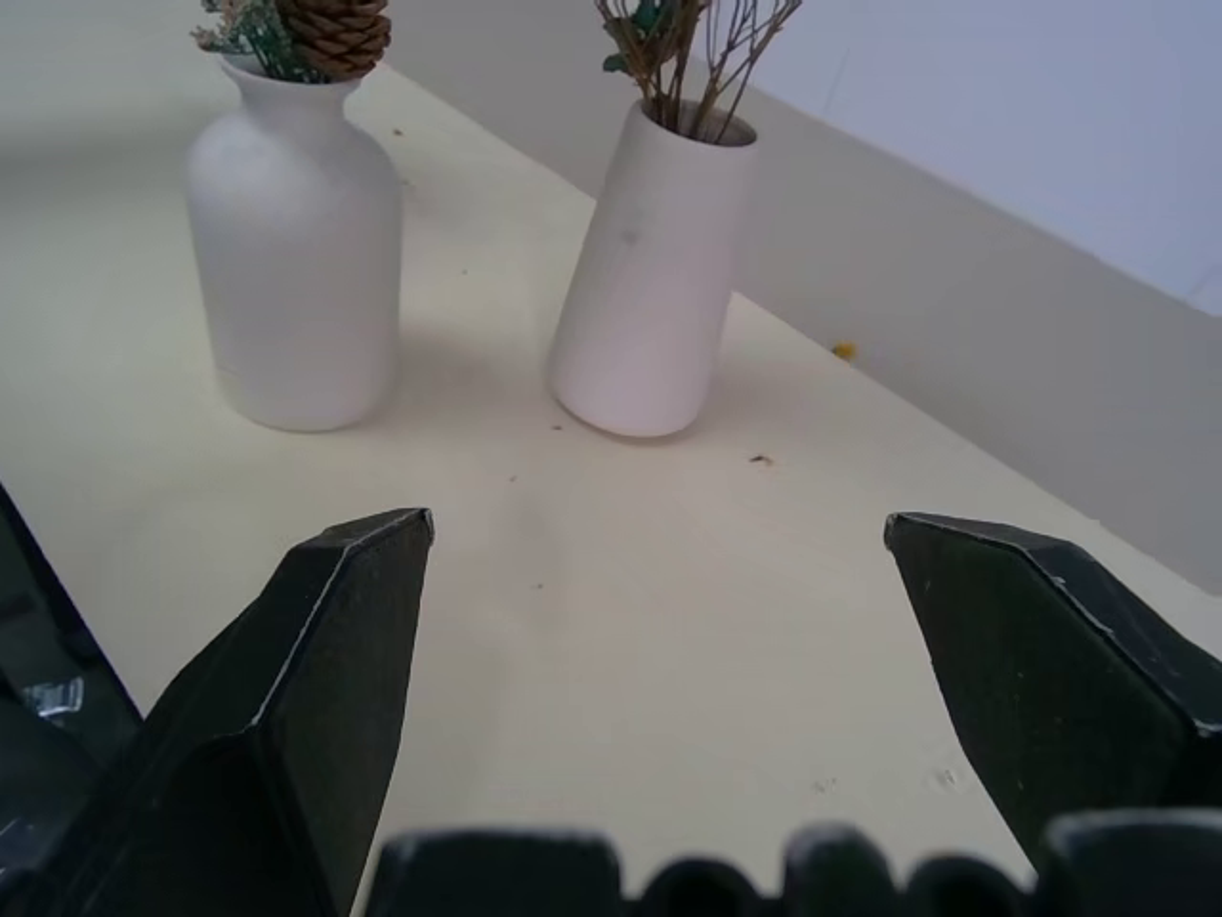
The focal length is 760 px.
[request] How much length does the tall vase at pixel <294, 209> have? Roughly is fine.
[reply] About 13 cm.
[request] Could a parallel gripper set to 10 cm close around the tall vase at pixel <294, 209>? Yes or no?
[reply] Yes.
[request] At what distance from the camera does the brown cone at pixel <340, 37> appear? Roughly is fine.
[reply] About 24 cm.
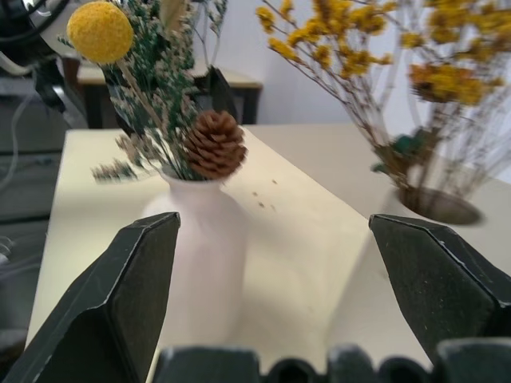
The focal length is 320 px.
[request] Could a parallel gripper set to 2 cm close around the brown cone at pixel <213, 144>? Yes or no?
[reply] No.
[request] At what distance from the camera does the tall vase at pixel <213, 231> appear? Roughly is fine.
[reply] About 21 cm.
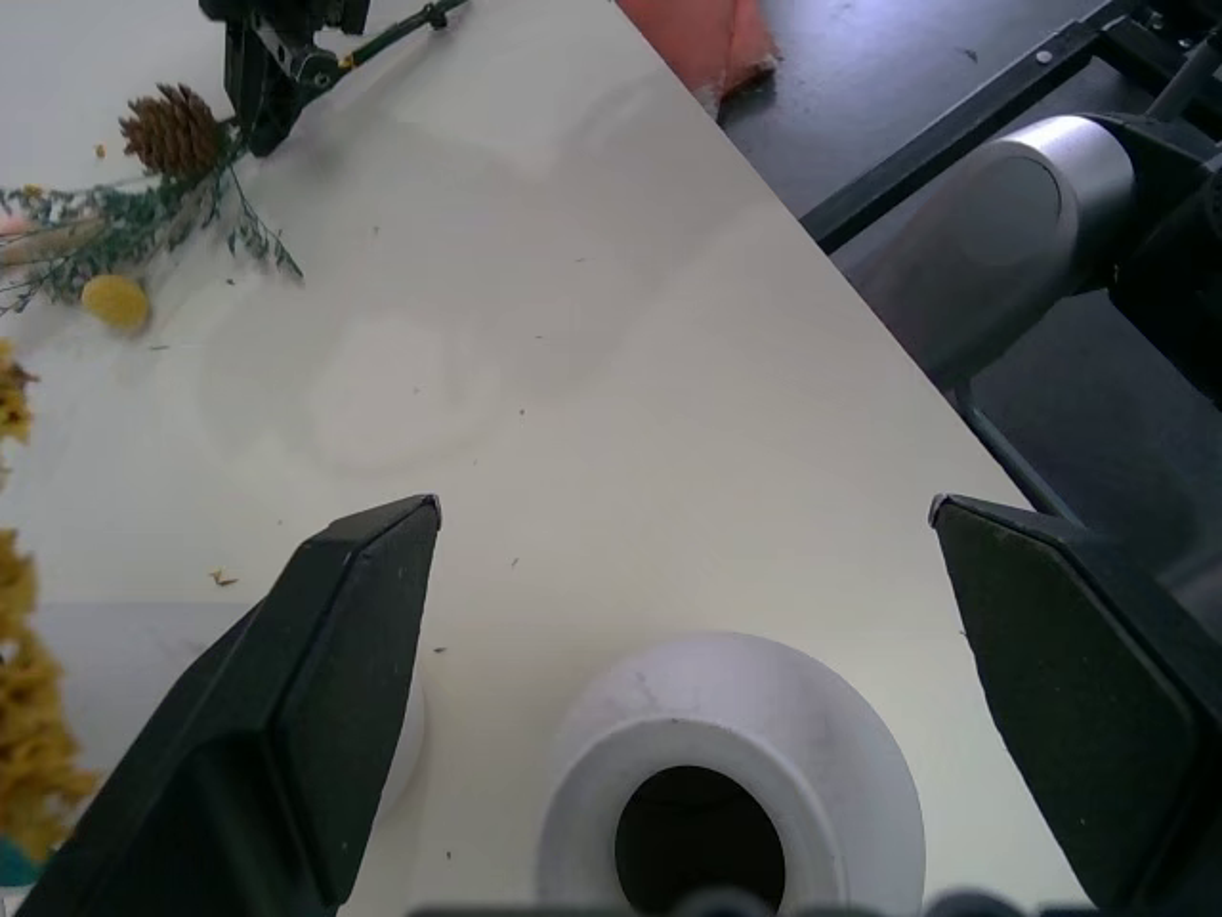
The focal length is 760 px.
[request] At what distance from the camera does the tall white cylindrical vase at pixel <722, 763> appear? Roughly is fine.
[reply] About 12 cm.
